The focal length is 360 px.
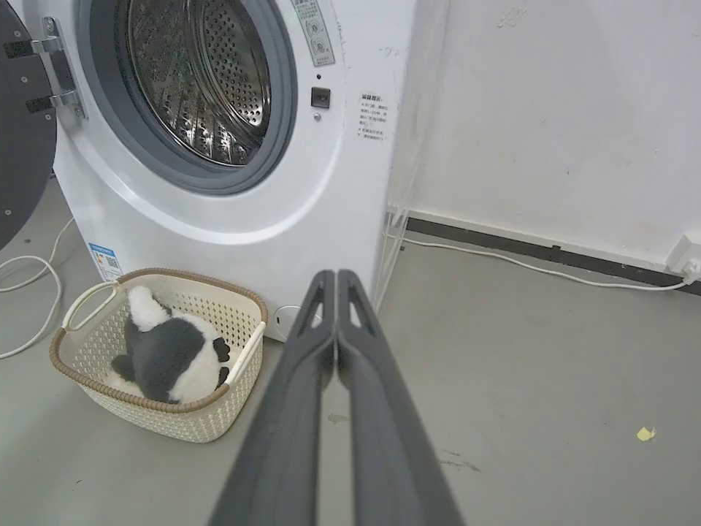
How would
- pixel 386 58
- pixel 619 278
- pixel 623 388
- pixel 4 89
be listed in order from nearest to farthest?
pixel 386 58 < pixel 4 89 < pixel 623 388 < pixel 619 278

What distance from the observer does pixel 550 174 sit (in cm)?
88.4

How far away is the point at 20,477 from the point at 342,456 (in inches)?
18.98

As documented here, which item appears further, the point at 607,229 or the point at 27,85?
the point at 607,229

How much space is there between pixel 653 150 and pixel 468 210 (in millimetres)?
407

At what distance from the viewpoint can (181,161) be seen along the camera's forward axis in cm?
57.0

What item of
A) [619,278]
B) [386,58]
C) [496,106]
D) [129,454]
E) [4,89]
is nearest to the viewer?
[386,58]

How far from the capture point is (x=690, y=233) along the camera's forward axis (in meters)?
0.868

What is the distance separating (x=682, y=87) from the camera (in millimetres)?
713

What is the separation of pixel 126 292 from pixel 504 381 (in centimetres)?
72.5

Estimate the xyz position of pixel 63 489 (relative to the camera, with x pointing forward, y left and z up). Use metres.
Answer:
(0.481, 0.415, -0.330)

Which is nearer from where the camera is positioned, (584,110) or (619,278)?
(584,110)

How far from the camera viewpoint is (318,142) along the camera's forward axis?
44.4 centimetres

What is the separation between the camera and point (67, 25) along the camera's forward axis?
1.491 ft

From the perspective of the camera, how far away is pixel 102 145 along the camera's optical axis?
0.560 meters

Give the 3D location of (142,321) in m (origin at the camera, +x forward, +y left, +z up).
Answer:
(0.580, 0.350, -0.098)

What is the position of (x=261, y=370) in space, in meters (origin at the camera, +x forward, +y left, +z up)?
(0.658, 0.165, -0.198)

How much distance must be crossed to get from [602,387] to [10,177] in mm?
1061

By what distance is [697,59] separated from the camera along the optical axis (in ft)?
2.237

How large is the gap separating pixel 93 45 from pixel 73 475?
2.058 ft

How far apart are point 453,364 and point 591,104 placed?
62.2cm

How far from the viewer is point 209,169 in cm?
56.2

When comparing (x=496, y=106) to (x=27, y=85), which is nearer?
(x=27, y=85)
